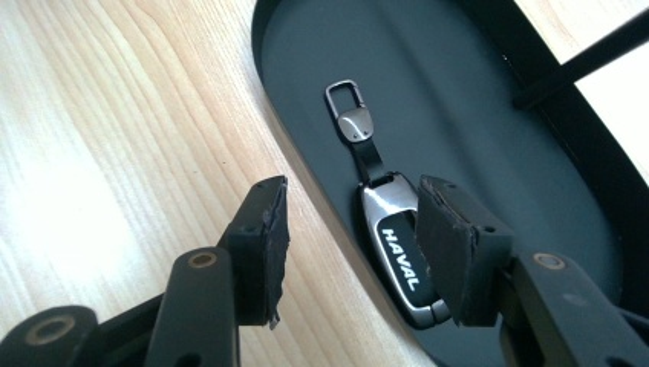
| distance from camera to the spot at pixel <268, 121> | 211 mm |
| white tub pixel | not in frame |
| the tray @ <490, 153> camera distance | 212 mm |
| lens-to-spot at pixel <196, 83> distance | 213 mm |
